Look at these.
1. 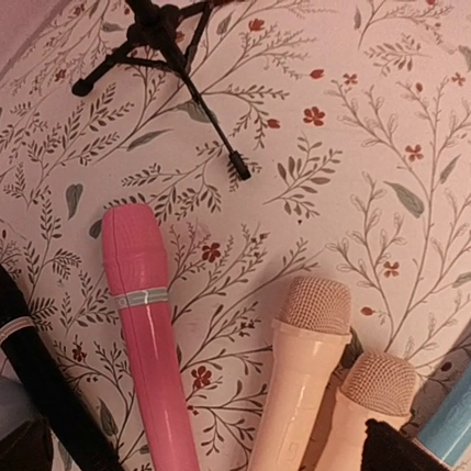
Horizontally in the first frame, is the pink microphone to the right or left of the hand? left
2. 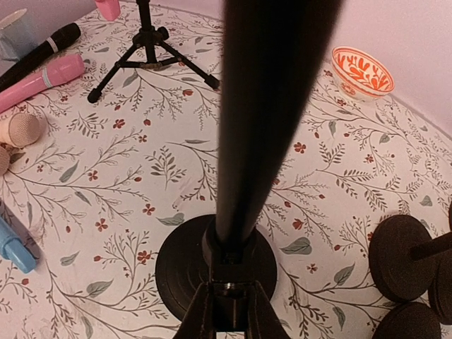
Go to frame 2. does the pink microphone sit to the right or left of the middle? left
